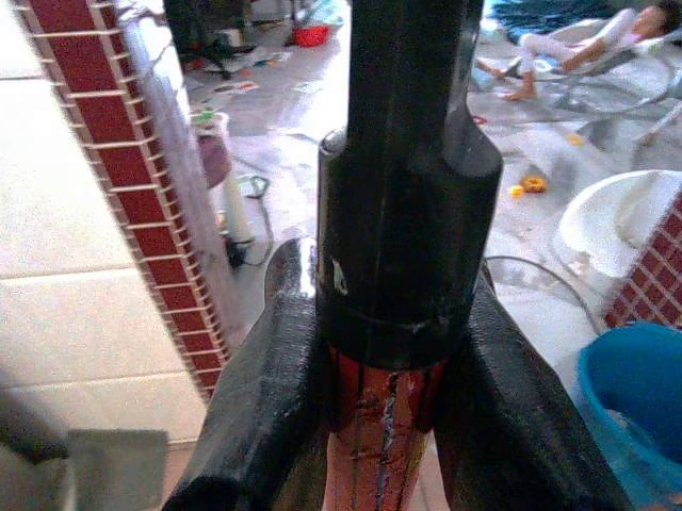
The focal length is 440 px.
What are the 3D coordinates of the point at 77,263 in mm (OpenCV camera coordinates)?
(-321, 15, 528)

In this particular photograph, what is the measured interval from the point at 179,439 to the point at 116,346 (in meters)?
0.318

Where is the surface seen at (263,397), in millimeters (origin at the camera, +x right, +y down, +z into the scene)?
(-10, 19, 56)

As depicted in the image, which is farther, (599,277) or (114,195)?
(599,277)

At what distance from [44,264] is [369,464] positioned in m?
0.578

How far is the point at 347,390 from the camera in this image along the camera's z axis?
2.70 inches

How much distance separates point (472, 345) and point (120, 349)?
0.690 meters

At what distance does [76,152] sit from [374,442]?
0.462m

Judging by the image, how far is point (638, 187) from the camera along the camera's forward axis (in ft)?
3.906

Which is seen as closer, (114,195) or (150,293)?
(114,195)

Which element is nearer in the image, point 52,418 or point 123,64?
point 123,64

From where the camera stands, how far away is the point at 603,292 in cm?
108.2

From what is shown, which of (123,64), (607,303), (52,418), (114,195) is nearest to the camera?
(123,64)

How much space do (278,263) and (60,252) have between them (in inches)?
21.03

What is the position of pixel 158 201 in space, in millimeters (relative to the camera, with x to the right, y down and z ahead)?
(-197, -54, 469)

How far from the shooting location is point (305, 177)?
155.6 centimetres

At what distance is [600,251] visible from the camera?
113.0cm

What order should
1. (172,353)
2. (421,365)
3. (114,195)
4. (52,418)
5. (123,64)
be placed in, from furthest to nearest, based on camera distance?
1. (52,418)
2. (172,353)
3. (114,195)
4. (123,64)
5. (421,365)

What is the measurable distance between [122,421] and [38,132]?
0.583 meters

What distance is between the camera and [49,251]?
51.5 centimetres

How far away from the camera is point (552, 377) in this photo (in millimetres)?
60

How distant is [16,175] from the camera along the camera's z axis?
1.463ft

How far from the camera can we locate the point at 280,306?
0.070 metres
